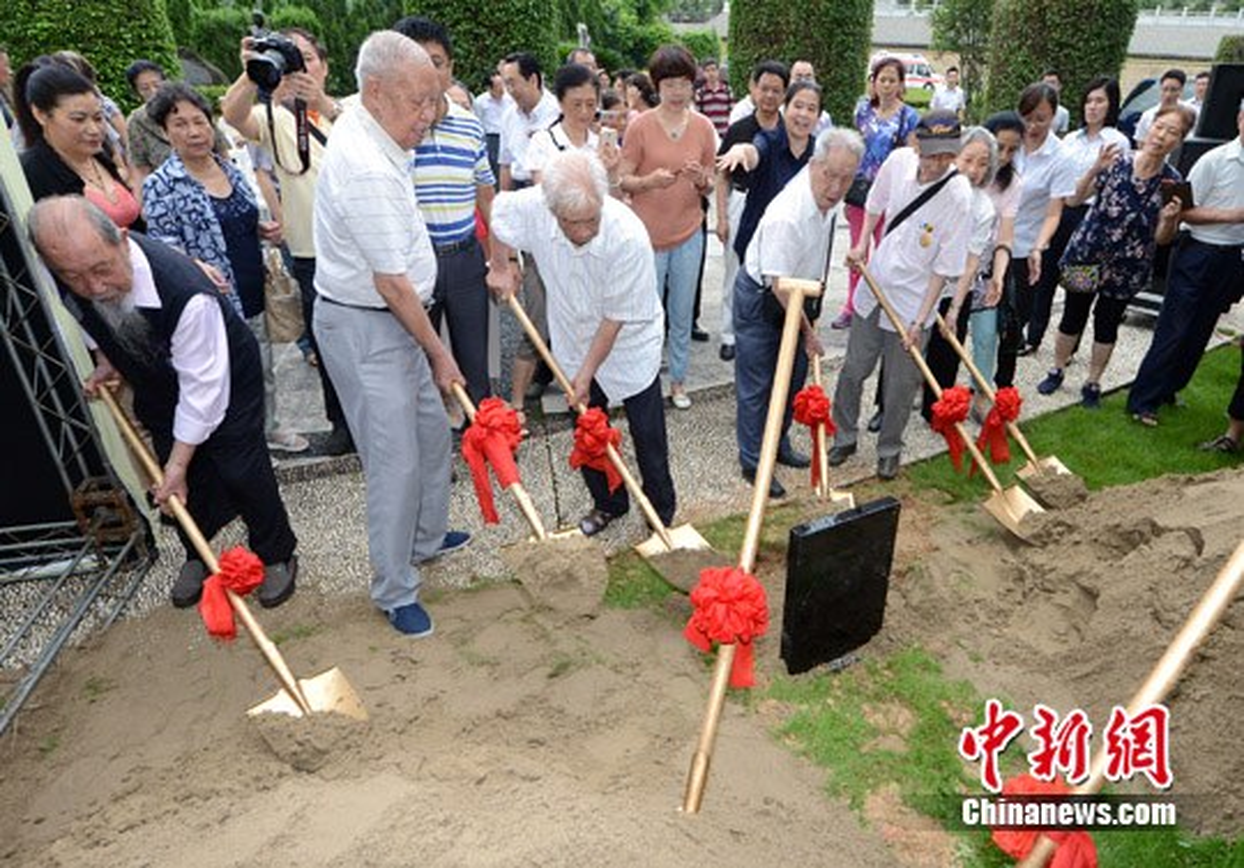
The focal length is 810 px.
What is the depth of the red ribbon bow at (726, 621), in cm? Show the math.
Opposite edges: (730, 566), (731, 687)
Real size ~ 38.4 cm
Size in the image = sqrt((731 - 730)**2 + (687 - 566)**2) = 121 px
Distance = focal length * real size / size in the image = 810 * 38.4 / 121 = 257.1 cm
